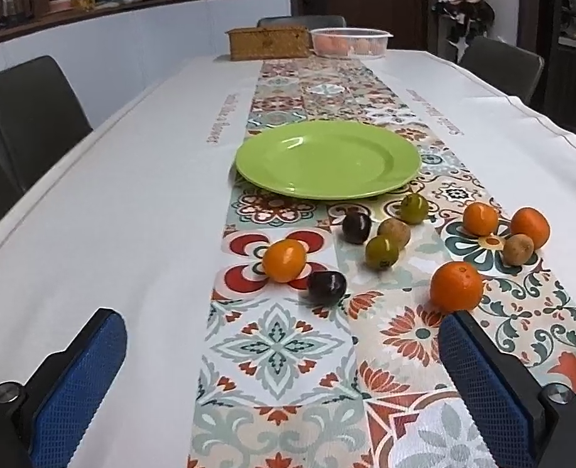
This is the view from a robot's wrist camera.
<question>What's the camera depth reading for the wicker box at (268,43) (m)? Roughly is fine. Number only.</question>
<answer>1.09</answer>
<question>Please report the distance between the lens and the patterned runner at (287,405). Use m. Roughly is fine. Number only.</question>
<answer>0.21</answer>
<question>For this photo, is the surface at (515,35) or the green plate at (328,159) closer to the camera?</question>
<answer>green plate at (328,159)</answer>
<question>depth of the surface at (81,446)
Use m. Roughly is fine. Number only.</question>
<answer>0.18</answer>
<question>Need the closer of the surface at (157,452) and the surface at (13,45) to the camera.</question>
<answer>surface at (157,452)</answer>
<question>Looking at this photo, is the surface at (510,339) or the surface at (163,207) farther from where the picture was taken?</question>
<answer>surface at (163,207)</answer>
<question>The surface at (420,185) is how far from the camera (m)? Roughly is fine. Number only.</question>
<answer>0.42</answer>
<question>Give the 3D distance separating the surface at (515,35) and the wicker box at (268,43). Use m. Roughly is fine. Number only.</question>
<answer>1.52</answer>
